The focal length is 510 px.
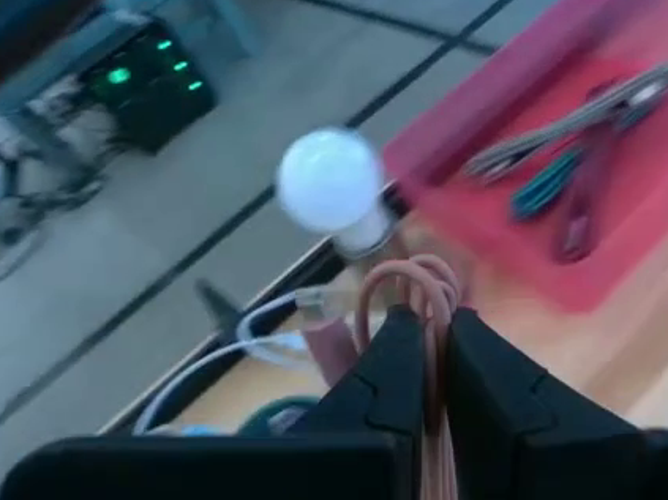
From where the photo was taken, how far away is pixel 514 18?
6.959 ft

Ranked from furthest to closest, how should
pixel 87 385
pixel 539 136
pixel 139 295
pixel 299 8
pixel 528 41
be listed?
pixel 299 8
pixel 139 295
pixel 87 385
pixel 528 41
pixel 539 136

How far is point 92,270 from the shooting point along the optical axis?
240.6cm

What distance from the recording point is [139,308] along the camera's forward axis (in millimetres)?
2093

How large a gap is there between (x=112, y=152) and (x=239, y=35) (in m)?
1.023

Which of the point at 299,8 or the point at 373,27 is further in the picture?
the point at 299,8

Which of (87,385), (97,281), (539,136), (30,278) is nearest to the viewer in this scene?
(539,136)

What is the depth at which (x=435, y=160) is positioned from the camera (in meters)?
0.418

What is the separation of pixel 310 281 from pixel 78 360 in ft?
6.324

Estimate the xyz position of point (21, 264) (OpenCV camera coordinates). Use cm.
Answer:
(-156.6, 7.1, 274.2)

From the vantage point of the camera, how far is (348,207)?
0.288 m

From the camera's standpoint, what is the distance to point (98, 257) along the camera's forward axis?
8.054ft

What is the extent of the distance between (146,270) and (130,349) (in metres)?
0.386

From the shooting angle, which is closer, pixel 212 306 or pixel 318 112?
pixel 212 306

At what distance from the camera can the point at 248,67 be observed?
3.056 meters

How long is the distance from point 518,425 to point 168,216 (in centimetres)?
248.7

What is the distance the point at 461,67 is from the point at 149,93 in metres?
1.670

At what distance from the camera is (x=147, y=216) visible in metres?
2.496

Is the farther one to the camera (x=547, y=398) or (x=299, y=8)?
(x=299, y=8)

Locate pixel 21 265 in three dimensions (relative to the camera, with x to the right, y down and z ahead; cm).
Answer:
(-155.9, 7.9, 272.9)

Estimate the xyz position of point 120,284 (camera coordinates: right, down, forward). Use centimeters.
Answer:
(-88.6, 14.5, 224.6)

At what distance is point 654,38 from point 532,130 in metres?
0.120

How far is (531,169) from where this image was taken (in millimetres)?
384
